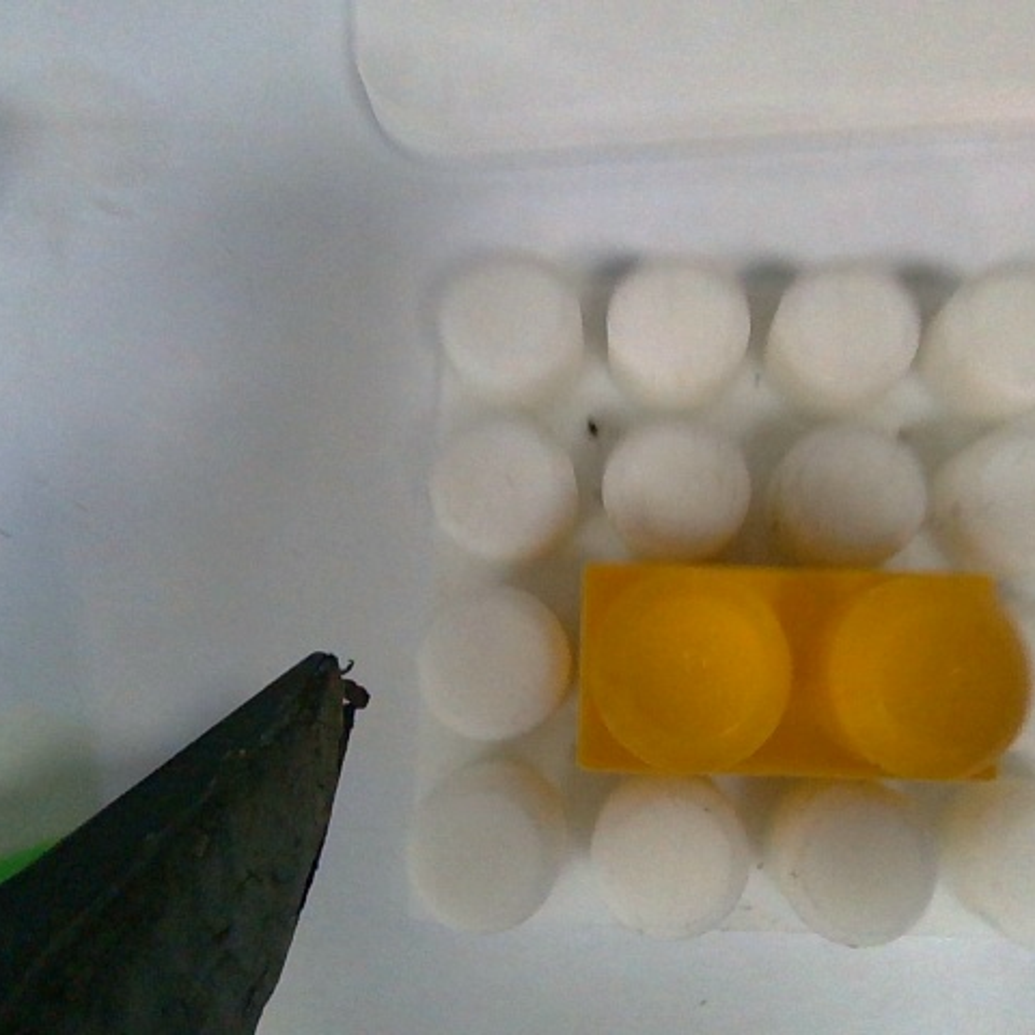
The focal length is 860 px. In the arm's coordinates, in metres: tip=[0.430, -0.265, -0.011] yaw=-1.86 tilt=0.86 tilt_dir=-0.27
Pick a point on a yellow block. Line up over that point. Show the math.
Yellow block: pixel (792, 671)
Spot straight below the gripper: (684, 700)
Error right in the image: about 0.015 m
Error up in the image: about 0.006 m
Image right, in the arm's axes = (cos(yaw), sin(yaw)) = (cos(-1.86), sin(-1.86)) = (-0.285, -0.958)
Image up, in the arm's axes = (-sin(yaw), cos(yaw)) = (0.958, -0.285)
Move = error right * image right + error up * image up = 0.015 * (-0.285, -0.958) + 0.006 * (0.958, -0.285) = (0.001, -0.016) m
Target = tip + move = (0.430, -0.265) + (0.001, -0.016) = (0.431, -0.281) m
Length of the move = sqrt(0.001^2 + (-0.016)^2) = 0.016 m
Lined up before the move (within 0.02 m)? 0.016 < 0.02, so yes
